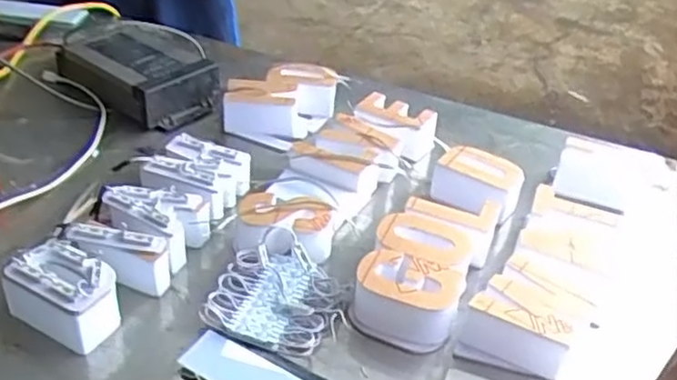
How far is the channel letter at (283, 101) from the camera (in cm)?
84.8
